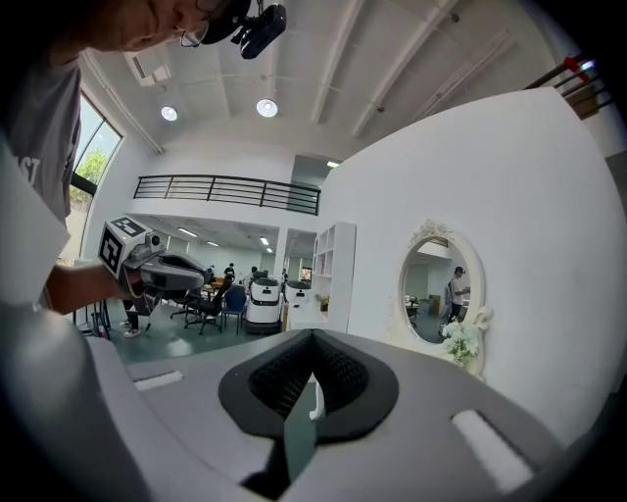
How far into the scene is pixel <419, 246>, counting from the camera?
around 0.80 m
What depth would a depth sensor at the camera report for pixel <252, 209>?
around 3.61 m
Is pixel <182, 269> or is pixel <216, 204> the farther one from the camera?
pixel <216, 204>
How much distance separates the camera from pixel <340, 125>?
around 4.18 m
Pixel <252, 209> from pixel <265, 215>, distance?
around 0.41 m
